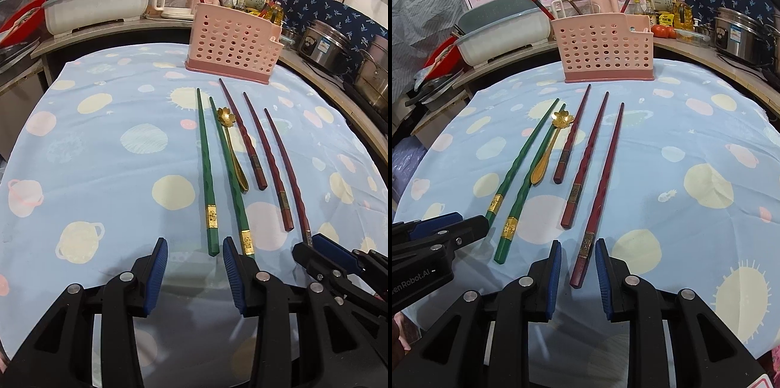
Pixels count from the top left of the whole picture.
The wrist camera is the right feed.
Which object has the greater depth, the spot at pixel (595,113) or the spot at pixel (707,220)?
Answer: the spot at pixel (595,113)
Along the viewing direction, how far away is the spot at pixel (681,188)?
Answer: 14.6cm
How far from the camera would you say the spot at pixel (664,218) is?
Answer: 13.3cm
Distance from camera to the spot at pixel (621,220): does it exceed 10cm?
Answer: yes
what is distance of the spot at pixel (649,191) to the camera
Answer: 14.9cm
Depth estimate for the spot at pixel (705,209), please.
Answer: 13.1cm
